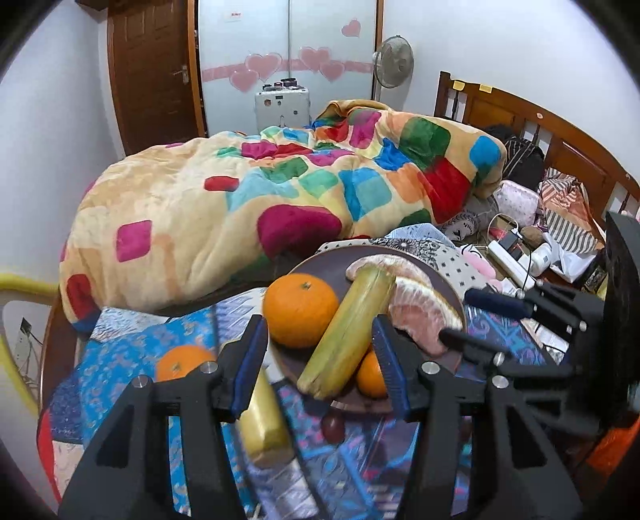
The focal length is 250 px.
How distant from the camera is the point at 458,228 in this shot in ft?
1.997

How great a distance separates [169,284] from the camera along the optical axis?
0.371 m

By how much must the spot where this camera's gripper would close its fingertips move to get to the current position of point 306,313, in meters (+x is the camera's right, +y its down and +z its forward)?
(-0.011, 0.008, 0.057)

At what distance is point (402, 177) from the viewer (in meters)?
0.554

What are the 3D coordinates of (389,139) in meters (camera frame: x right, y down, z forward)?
(0.214, -0.367, 0.682)

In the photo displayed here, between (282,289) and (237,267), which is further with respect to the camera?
(237,267)

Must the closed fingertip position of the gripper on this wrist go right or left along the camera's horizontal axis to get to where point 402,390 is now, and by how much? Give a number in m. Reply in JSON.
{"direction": "right", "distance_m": 0.027}

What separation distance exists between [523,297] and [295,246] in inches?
13.51

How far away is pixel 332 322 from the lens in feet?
0.600

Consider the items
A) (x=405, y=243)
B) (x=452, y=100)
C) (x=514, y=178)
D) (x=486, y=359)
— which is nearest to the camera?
(x=486, y=359)

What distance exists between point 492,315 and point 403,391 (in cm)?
24.2

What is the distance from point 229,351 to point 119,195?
595 mm

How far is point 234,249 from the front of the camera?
0.393m

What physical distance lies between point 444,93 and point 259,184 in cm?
151.5

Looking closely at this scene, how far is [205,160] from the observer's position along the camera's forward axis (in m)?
0.644

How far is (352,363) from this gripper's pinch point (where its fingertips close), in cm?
5.7

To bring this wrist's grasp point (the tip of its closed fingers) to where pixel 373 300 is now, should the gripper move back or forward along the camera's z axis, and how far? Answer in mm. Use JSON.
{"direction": "forward", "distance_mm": 53}

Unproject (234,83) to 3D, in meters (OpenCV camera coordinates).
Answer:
(-0.651, -1.318, 1.429)

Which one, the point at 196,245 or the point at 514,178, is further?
the point at 514,178

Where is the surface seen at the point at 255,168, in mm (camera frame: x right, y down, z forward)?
(-165, -225, 573)

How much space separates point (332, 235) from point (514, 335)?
1.111 feet

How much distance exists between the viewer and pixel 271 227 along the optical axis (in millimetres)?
396

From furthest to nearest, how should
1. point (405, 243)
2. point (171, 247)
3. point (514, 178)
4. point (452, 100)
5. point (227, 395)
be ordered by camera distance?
point (452, 100) → point (514, 178) → point (171, 247) → point (405, 243) → point (227, 395)

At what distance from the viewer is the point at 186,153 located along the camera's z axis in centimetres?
68.5

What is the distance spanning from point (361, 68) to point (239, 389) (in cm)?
232.3

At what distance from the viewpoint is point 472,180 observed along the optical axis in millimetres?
510

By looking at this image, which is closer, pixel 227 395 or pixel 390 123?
pixel 227 395
